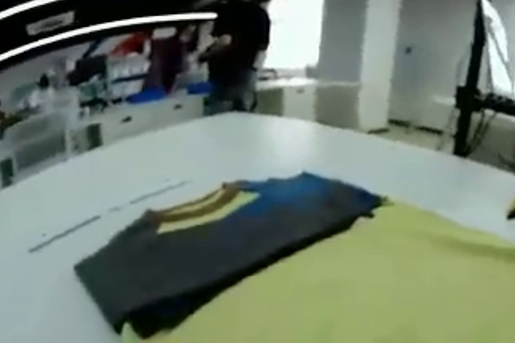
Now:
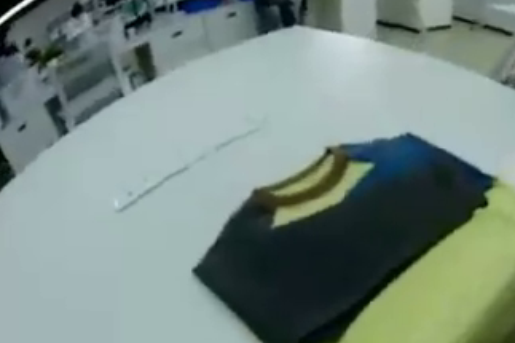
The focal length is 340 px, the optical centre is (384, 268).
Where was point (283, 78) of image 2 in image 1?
[211, 148]
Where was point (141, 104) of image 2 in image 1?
[79, 165]
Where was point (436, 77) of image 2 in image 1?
[363, 145]
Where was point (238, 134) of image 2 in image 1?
[156, 189]
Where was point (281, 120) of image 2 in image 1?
[200, 178]
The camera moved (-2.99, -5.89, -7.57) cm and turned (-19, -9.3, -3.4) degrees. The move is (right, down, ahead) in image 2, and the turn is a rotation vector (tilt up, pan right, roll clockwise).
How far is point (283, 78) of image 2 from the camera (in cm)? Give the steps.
Match in image 1: (211, 148)
Lens distortion: too large to triangulate
Depth ≈ 61.0 cm
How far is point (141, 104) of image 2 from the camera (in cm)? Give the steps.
Match in image 1: (79, 165)
Lens distortion: too large to triangulate
Depth ≈ 60.2 cm
